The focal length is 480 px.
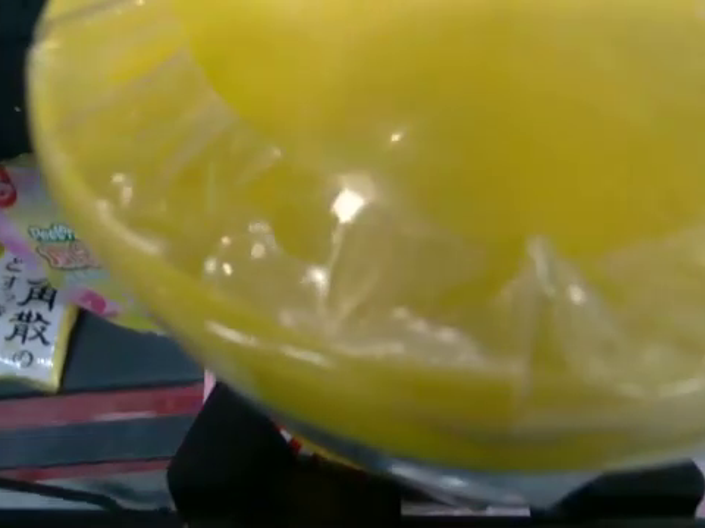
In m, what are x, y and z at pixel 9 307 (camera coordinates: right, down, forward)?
(-0.354, 0.045, 0.512)

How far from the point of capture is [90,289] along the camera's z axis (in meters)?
0.445

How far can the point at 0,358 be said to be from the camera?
498mm

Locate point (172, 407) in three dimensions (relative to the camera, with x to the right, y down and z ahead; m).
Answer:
(-0.188, 0.151, 0.515)

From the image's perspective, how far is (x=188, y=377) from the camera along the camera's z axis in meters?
0.500

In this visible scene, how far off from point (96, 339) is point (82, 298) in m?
0.082

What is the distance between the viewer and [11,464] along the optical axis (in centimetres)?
86.9

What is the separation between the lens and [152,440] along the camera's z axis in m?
0.858

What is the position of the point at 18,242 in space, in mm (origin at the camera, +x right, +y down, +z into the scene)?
(-275, -17, 408)

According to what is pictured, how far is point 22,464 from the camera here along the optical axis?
0.867 metres

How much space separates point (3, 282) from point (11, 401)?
123mm

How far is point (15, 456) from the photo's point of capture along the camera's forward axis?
87.2 centimetres

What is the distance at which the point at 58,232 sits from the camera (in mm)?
394

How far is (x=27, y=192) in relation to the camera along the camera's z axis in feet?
1.249

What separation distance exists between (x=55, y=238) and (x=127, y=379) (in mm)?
175
